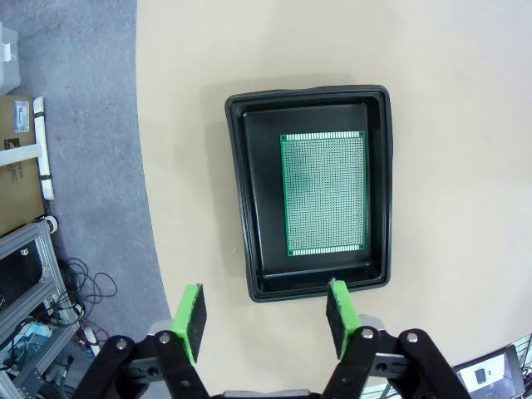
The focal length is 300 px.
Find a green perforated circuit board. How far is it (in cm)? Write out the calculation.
Location: (324, 164)
Opposite edges: (322, 132), (329, 252)
Span in the image = √((329 − 322)² + (252 − 132)²) = 120 px
True span ≈ 11.9 cm
Depth = focal length × true span ÷ span in the image = 300 × 11.9 ÷ 120 = 29.8 cm
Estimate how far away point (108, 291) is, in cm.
129.2
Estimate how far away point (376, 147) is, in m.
0.255
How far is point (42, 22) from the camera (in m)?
0.922
